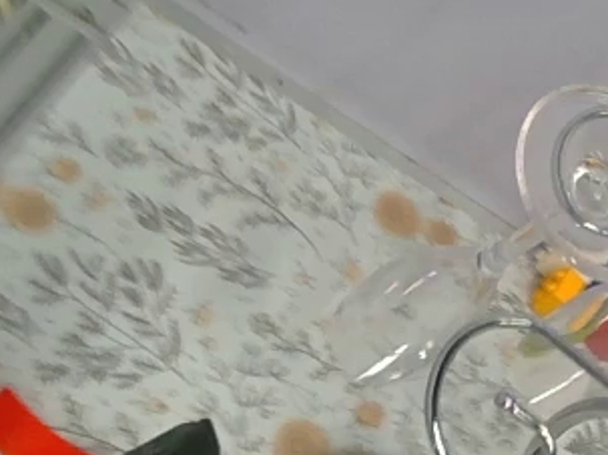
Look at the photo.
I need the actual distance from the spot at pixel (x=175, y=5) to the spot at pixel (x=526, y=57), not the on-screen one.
~10.4 in
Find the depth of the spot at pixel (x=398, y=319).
~24.6 in
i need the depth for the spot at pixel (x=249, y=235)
~24.1 in
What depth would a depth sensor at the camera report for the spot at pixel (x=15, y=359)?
~20.6 in
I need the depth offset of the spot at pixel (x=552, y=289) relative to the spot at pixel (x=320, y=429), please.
~3.8 in
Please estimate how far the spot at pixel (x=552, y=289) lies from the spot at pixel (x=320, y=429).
~8.9 in
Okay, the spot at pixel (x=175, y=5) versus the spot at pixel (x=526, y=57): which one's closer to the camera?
the spot at pixel (x=526, y=57)
